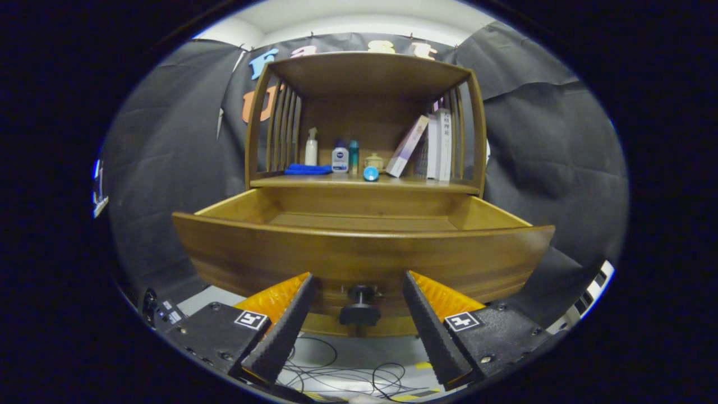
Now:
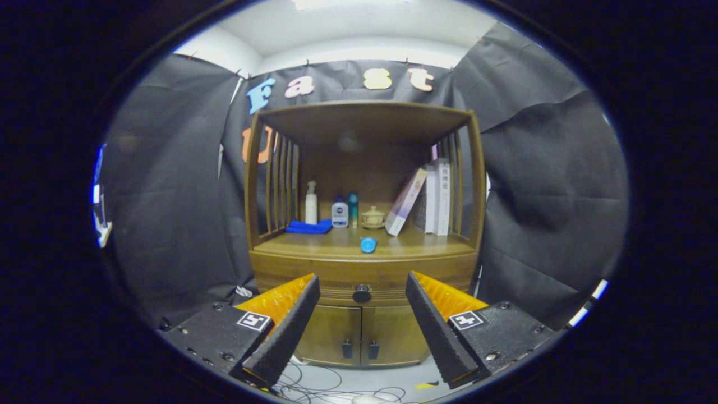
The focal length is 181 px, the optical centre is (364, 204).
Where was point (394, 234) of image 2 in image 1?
[395, 175]
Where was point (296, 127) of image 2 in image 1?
[300, 76]
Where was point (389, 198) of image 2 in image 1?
[390, 147]
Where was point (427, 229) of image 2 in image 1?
[429, 174]
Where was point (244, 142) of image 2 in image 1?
[245, 104]
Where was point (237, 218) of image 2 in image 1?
[234, 177]
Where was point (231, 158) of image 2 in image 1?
[231, 120]
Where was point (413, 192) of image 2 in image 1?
[415, 135]
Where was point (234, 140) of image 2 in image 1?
[234, 103]
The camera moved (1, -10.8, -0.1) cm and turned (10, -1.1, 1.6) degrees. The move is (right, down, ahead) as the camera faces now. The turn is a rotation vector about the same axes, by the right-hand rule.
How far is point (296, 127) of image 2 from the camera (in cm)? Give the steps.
In image 1: (300, 76)
Lens distortion: too large to triangulate
Depth by eye ≈ 46.5 cm
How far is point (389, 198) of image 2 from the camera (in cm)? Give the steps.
In image 1: (390, 147)
Lens distortion: too large to triangulate
Depth by eye ≈ 69.9 cm
